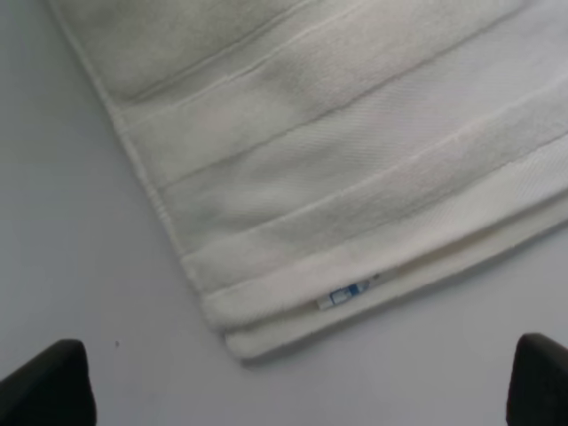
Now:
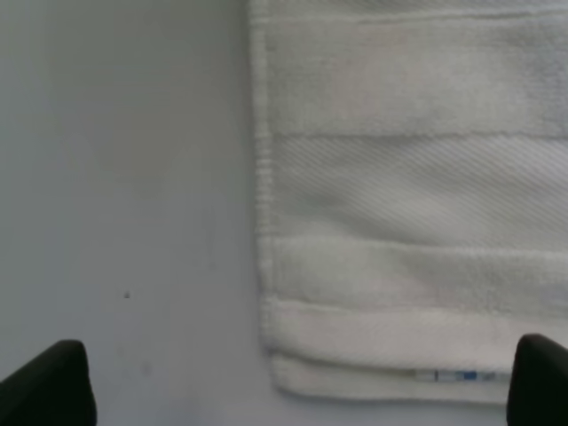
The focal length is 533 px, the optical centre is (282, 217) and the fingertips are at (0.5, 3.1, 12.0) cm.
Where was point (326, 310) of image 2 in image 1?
[239, 286]
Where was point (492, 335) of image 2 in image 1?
[351, 256]
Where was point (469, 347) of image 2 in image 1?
[339, 270]
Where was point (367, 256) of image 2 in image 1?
[250, 241]
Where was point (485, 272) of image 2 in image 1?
[326, 216]
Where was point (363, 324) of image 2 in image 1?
[266, 284]
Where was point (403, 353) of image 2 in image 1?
[301, 292]
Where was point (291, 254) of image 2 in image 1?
[203, 259]
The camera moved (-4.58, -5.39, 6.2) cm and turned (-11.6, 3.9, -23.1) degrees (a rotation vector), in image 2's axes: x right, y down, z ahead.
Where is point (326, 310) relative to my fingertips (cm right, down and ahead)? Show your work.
Match in image 1: (239, 286)
Lens distortion: small
Corrected for the turn = (239, 286) rotated by (11.6, -3.9, 23.1) degrees = (201, 151)
Parallax in y = 151 - 310 = -159 px
Pixels from centre = 151 - 217 = -66 px
Depth = (focal length × move down - pixels from centre × move ahead) / parallax = (533 × (-5.39) - (-66) × 6.2) / (-159) = (-2872.87 - (-409.2)) / (-159) = -2463.67 / (-159) = 15.5 cm
Right of the camera = (x - centre x) × depth / focal length = (326 - 282) × 15.5 / 533 = 1.3 cm
Down from the camera = (y - centre y) × depth / focal length = (310 - 217) × 15.5 / 533 = 2.7 cm
From the fingertips = (right, down, depth) - fingertips = (1.3, 2.7, 15.5) - (0.5, 3.1, 12.0) = (0.8, -0.4, 3.5) cm
Between the fingers? no
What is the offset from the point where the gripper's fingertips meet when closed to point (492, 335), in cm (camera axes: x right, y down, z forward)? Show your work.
Match in image 1: (351, 256)
Lens distortion: small
Corrected for the turn = (351, 256) rotated by (11.6, -3.9, 23.1) degrees = (316, 167)
Parallax in x = 316 - 492 = -176 px
Pixels from centre = 316 - 282 = 34 px
Depth = (focal length × move right - pixels from centre × move ahead) / parallax = (533 × (-4.58) - 34 × 6.2) / (-176) = (-2441.14 - 210.8) / (-176) = -2651.94 / (-176) = 15.1 cm
Right of the camera = (x - centre x) × depth / focal length = (492 - 282) × 15.1 / 533 = 5.9 cm
Down from the camera = (y - centre y) × depth / focal length = (335 - 217) × 15.1 / 533 = 3.3 cm
From the fingertips = (right, down, depth) - fingertips = (5.9, 3.3, 15.1) - (0.5, 3.1, 12.0) = (5.4, 0.2, 3.1) cm
Between the fingers? no
